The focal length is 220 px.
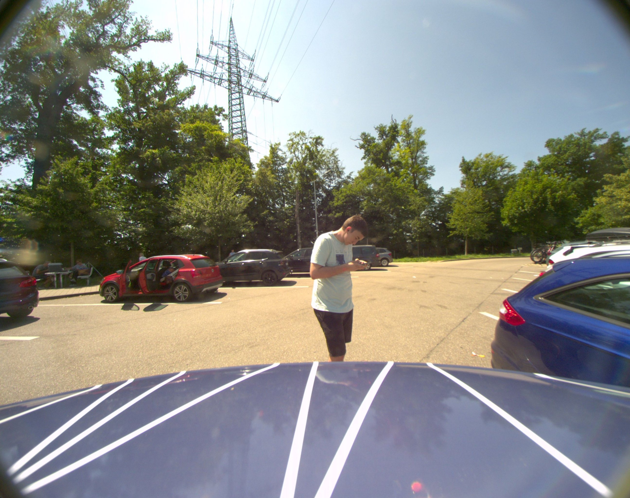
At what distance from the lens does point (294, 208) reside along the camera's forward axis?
27.8 meters

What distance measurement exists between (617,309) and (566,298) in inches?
10.1

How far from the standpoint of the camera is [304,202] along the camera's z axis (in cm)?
2882

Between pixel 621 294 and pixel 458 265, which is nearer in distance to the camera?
pixel 621 294

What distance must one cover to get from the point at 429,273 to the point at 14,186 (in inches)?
1282

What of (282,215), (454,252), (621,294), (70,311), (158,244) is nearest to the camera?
(621,294)

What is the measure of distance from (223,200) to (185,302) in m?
12.9

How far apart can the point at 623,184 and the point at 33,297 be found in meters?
28.7

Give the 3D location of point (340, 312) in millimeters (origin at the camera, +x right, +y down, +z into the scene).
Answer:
(220, 542, 1975)

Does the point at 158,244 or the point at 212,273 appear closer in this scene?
the point at 212,273

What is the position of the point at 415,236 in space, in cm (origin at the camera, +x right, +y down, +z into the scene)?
(1276, -186, 2856)

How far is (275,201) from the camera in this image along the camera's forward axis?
27010 mm

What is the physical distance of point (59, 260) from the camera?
16.4m

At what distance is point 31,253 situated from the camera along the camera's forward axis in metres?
15.6

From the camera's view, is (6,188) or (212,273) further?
(6,188)

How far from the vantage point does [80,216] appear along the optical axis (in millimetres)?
12077

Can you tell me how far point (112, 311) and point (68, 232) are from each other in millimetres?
8991

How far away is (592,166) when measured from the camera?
4456 centimetres

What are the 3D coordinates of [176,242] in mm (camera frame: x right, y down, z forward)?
(-12908, -790, 20421)

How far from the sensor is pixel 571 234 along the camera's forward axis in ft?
126

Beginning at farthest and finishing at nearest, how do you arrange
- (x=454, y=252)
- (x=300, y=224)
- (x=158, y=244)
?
1. (x=454, y=252)
2. (x=300, y=224)
3. (x=158, y=244)

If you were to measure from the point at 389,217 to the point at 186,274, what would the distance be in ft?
82.4

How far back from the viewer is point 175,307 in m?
6.87
